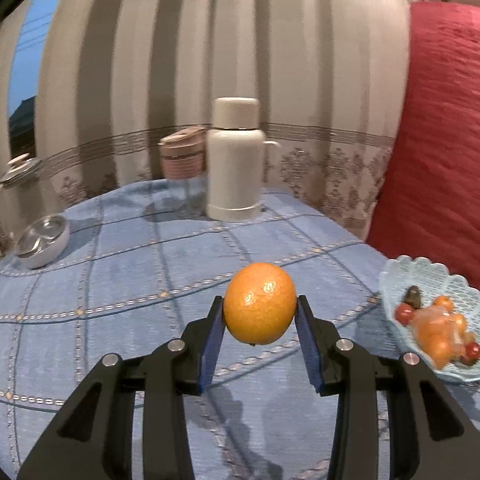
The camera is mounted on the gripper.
<question>Across, is the round orange fruit at (259, 300) bigger than 20 millimetres? (yes/no)</question>
<answer>Yes</answer>
<question>How far is the white thermos jug at (236, 144) from me, looking through this camera? Give it in millimetres. A rough figure will do. Leave out the unit.</question>
<answer>379</answer>
<question>If you measured from the camera, would the pink-lidded container at (181, 148) or the pale blue lattice fruit basket at (403, 272) be closer?</question>
<answer>pale blue lattice fruit basket</answer>
<question>Looking at this photo, what's the depth of the round orange fruit at (259, 300)? Give it in millimetres. A rough figure will do. Leave out the unit.</question>
<answer>102</answer>
